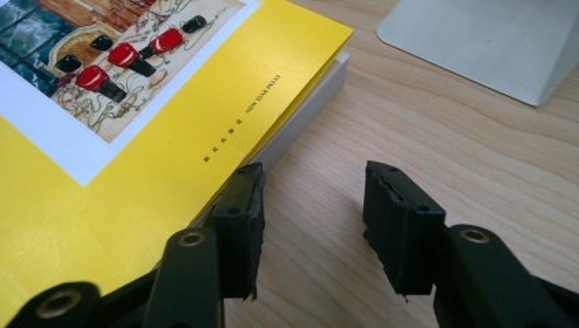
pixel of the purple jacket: Can't see any purple jacket
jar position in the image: Not in frame
